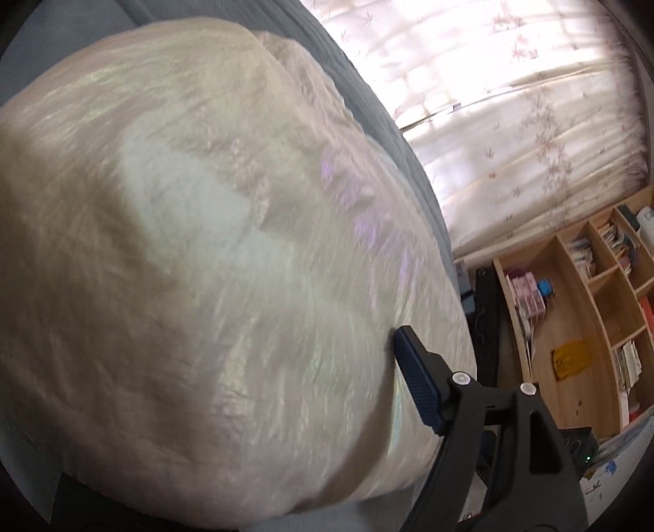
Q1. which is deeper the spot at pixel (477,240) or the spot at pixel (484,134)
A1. spot at pixel (477,240)

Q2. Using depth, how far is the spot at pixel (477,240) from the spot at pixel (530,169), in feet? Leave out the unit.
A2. 2.4

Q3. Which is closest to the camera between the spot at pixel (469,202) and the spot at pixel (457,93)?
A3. spot at pixel (457,93)

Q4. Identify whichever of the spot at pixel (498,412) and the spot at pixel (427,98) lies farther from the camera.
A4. spot at pixel (427,98)

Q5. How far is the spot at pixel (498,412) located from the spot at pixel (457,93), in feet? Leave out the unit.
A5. 5.8

